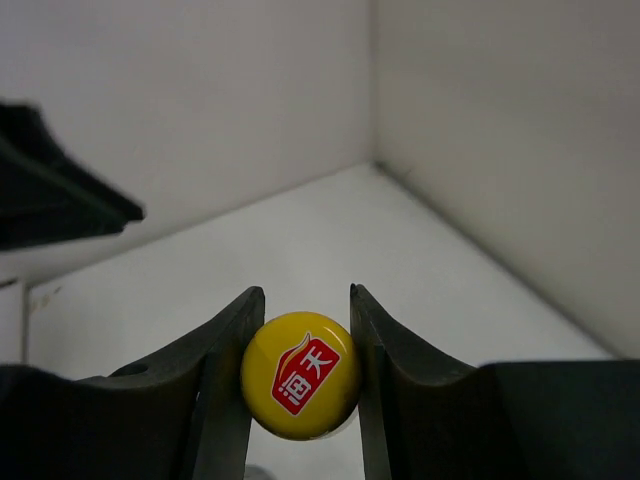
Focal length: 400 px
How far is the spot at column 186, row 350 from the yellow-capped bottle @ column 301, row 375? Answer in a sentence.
The distance from the spot at column 186, row 350 to the yellow-capped bottle @ column 301, row 375 is 3.0 centimetres.

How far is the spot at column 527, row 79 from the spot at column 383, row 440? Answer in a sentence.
The distance from the spot at column 527, row 79 to the spot at column 383, row 440 is 55.3 centimetres.

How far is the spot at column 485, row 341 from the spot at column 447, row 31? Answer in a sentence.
The distance from the spot at column 485, row 341 to the spot at column 447, row 31 is 45.3 centimetres.

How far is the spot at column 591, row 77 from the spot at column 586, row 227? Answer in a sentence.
The distance from the spot at column 591, row 77 to the spot at column 586, row 227 is 18.2 centimetres.

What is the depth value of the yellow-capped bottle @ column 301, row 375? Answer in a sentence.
In this image, the depth of the yellow-capped bottle @ column 301, row 375 is roughly 10.1 centimetres.

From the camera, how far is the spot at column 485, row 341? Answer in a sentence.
The camera is separated from the spot at column 485, row 341 by 53.4 centimetres.

